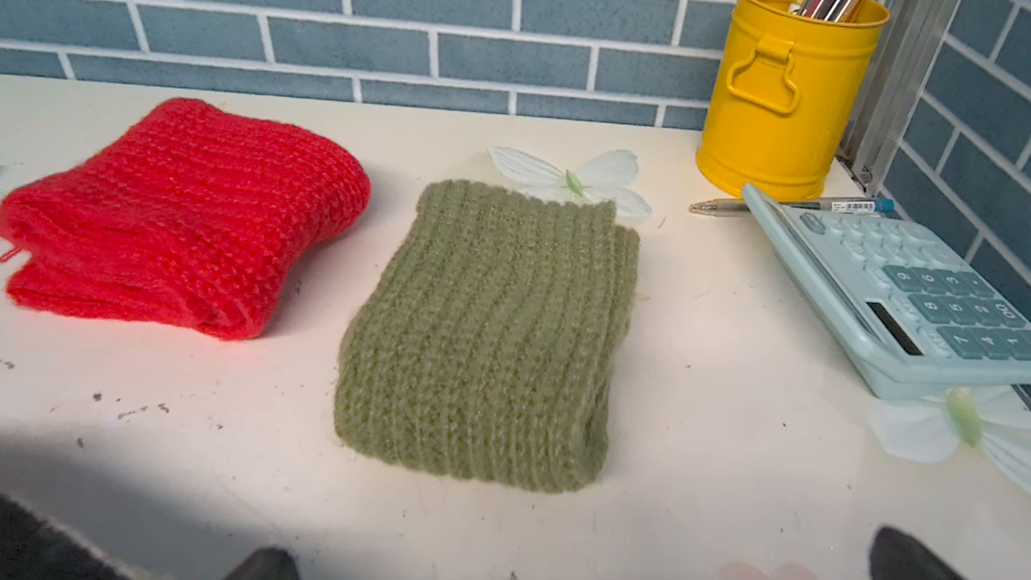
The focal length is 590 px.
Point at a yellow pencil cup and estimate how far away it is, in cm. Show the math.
Position in the image: (796, 63)
Opposite edges: (718, 73), (849, 111)
Size in pixels = √((849 − 718)² + (111 − 73)²) = 136 px
Real size ≈ 8.6 cm
Distance = focal length × real size / size in pixels = 590 × 8.6 / 136 = 37.3 cm
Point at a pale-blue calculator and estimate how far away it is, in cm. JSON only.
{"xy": [924, 326], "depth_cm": 29.0}
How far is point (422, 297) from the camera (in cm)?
23.1
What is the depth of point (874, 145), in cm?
49.5
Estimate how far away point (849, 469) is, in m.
0.25
